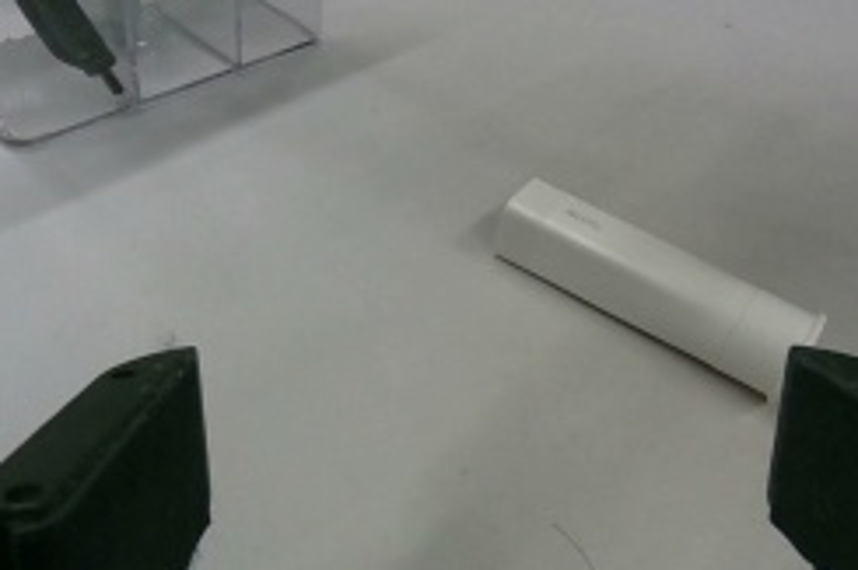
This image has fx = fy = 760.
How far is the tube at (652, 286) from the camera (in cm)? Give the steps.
Physical size ≈ 2.4 cm
Endpoints: (634, 326), (672, 247)
Size in the image = √((672 − 634)² + (326 − 247)²) = 88 px
Distance = focal length × physical size ÷ size in the image = 760 × 2.4 ÷ 88 = 20.7 cm
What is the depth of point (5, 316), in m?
0.19
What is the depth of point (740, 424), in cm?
20.0
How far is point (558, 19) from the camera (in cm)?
34.8
